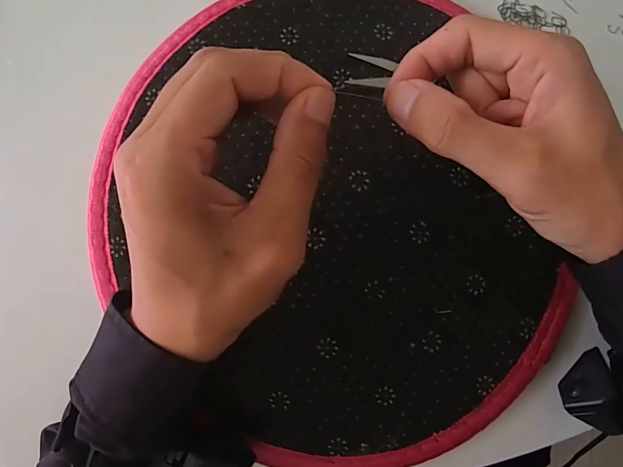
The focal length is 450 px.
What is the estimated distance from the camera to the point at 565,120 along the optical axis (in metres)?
0.140

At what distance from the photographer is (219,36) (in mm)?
251

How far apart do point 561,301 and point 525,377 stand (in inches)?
1.93

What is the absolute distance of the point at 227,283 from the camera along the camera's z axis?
15.6cm

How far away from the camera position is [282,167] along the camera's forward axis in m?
0.157

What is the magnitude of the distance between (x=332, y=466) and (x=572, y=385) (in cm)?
13.9

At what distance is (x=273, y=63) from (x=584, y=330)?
9.11 inches

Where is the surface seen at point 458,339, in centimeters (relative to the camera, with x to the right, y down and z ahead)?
(8.2, 5.8, 23.3)

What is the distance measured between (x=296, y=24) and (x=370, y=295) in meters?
0.166

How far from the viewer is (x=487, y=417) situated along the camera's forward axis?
0.748 ft

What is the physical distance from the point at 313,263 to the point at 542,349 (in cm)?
14.4

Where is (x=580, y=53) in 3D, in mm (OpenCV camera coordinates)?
(107, -68, 140)

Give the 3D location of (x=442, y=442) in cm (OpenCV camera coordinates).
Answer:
(7.7, 11.8, 22.6)

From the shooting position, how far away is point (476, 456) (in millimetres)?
230

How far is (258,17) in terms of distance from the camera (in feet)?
0.823

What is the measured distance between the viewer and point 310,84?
0.156m

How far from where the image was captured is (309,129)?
0.157 meters
